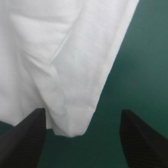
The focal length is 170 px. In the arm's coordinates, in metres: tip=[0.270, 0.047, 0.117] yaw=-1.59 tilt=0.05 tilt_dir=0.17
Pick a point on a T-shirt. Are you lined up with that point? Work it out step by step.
T-shirt: at (71, 119)
Spot straight below the gripper: (82, 100)
Gap right in the image ≈ -0.010 m
Gap up in the image ≈ -0.017 m
Image right, in the arm's axes = (cos(yaw), sin(yaw)) = (cos(-1.59), sin(-1.59)) = (-0.019, -1.000)
Image up, in the arm's axes = (-sin(yaw), cos(yaw)) = (1.000, -0.019)
Move = gap right * image right + gap up * image up = -0.010 * (-0.019, -1.000) + (-0.017) * (1.000, -0.019) = (-0.017, 0.010) m
Goal = tip + move = (0.270, 0.047) + (-0.017, 0.010) = (0.253, 0.057) m
Distance to move = sqrt((-0.017)^2 + 0.010^2) = 0.01972 m
Lined up (within 0.02 m)? 0.01972 < 0.02, so yes
